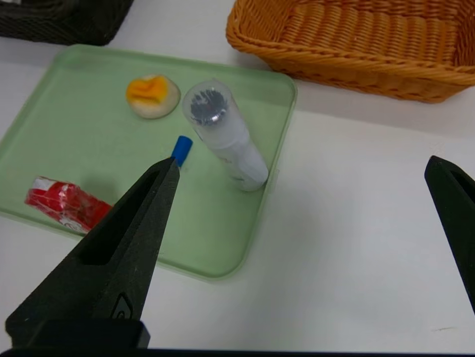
Question: Picture this frame reflected across its horizontal center line. On which side of the pale bun, left or right, does the upright white bottle @ (x=226, y=134) land?
Answer: right

Question: To pan the camera from the pale bun toward the upright white bottle @ (x=226, y=134), which way should it turn, left or right?
Answer: right

Question: First claim: the pale bun is closer to the camera than the upright white bottle @ (x=226, y=134). Second claim: the upright white bottle @ (x=226, y=134) is closer to the camera than the pale bun. Which should be rejected, the second claim or the first claim?
Answer: the first claim

Question: If the image were mistakenly rotated a full 360 degrees, which side of centre would the red carton @ (x=65, y=203) land on, right or left?
Answer: left

Question: Which edge of the photo, left or right, is the red carton @ (x=65, y=203) farther from?
Answer: right

